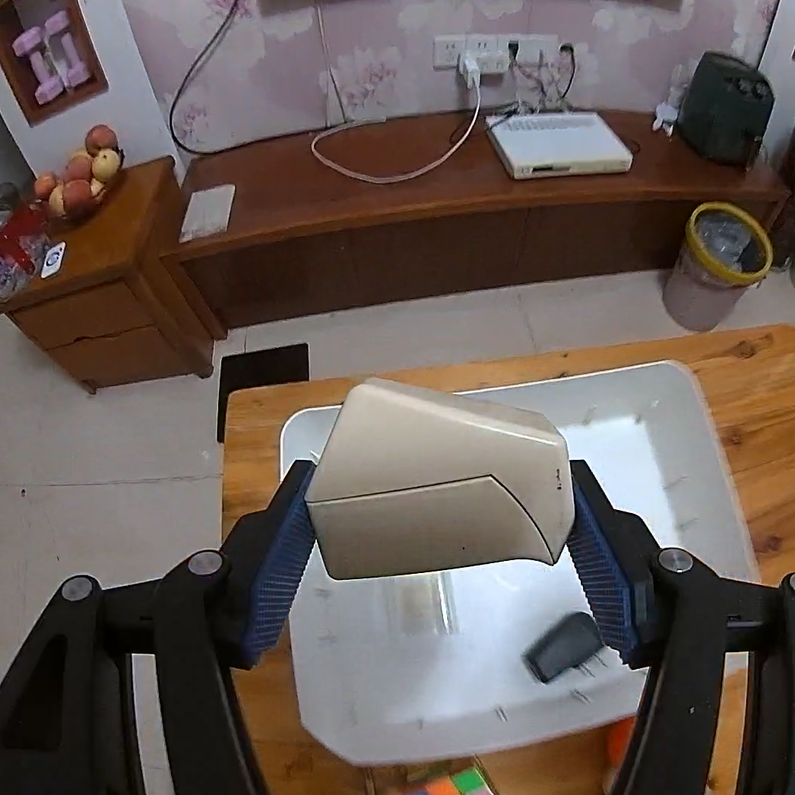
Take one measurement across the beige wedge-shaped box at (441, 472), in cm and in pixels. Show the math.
Actual span ≈ 5.4 cm
Edge pixels: (310, 483), (569, 463)
Span in the image = sqrt((569 - 310)^2 + (483 - 463)^2) = 260 px
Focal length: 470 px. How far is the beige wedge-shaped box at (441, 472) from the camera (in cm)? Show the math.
Distance = focal length * actual span / span in the image = 470 * 5.4 / 260 = 9.8 cm
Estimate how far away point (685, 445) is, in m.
0.331
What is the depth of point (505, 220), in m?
1.060
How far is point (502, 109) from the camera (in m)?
1.164
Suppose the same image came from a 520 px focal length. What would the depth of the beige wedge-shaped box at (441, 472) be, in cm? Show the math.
Distance = focal length * actual span / span in the image = 520 * 5.4 / 260 = 10.8 cm
